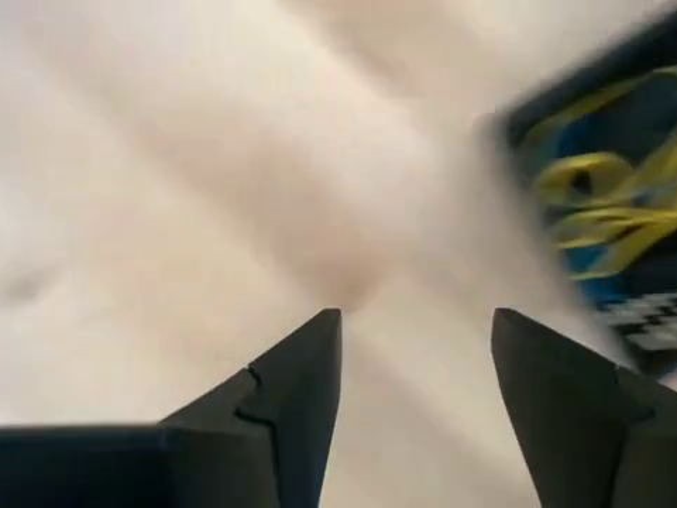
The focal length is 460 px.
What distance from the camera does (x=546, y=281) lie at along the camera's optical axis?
20.6cm

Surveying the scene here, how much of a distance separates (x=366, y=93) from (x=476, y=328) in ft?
0.388

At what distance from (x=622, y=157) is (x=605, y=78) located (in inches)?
1.41

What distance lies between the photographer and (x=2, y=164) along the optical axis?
0.216 meters

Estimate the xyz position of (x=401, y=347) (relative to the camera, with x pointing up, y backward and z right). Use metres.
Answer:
(-0.044, -0.214, 0.030)

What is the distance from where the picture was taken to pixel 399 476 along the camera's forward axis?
0.220 meters

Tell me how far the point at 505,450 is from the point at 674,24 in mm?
206

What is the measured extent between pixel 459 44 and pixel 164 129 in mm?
136

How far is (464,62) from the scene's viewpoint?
19.8cm

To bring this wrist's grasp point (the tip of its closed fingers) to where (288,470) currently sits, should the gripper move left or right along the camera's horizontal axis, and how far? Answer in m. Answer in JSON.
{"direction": "left", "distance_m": 0.027}

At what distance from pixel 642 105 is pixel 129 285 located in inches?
9.13

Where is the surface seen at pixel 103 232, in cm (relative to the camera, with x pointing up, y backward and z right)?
(1.0, -21.7, -10.5)

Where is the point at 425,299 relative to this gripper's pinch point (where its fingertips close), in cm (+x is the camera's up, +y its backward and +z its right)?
(-0.3, -10.3, 2.0)

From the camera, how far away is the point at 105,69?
0.686 feet

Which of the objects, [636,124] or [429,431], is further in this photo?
[429,431]

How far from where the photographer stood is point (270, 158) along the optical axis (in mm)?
209

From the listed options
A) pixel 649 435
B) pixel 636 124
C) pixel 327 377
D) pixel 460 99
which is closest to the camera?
pixel 649 435

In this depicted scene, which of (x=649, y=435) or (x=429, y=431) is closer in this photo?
(x=649, y=435)

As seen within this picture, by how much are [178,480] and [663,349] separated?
0.603 ft

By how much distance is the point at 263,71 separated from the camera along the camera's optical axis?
0.205 metres

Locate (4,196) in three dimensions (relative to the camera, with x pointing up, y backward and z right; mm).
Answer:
(26, -218, -148)

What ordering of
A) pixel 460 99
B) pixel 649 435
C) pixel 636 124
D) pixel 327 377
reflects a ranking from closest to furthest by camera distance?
pixel 649 435 → pixel 327 377 → pixel 636 124 → pixel 460 99

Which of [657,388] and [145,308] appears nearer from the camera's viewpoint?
[657,388]

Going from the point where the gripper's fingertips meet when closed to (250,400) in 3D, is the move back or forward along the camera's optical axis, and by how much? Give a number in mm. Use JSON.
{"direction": "back", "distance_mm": 43}

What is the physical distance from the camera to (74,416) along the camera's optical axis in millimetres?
227

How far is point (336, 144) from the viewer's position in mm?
206

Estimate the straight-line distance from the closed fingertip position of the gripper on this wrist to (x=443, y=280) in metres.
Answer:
0.105
